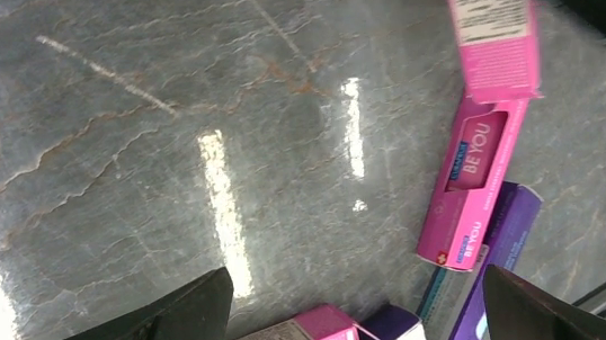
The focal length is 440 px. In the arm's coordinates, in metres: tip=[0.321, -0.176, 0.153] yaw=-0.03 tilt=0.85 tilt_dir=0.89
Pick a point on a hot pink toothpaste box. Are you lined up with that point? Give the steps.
Hot pink toothpaste box: at (491, 7)
Where the gripper would land, going straight down: (222, 208)
Gap right in the picture ≈ 0.105 m
Gap up in the picture ≈ 0.105 m
Picture right, in the arm's axes = (cos(yaw), sin(yaw)) = (cos(-0.03), sin(-0.03)) = (1.000, -0.030)
Picture up, in the arm's axes = (-sin(yaw), cos(yaw)) = (0.030, 1.000)
Move = gap right × picture right + gap up × picture up = 0.105 × (1.000, -0.030) + 0.105 × (0.030, 1.000) = (0.108, 0.102) m
Goal = tip + move = (0.321, -0.176) + (0.108, 0.102) = (0.429, -0.074) m
Length of the move = √(0.108² + 0.102²) = 0.149 m
Lined up (within 0.02 m)? 0.149 ≥ 0.02, so no
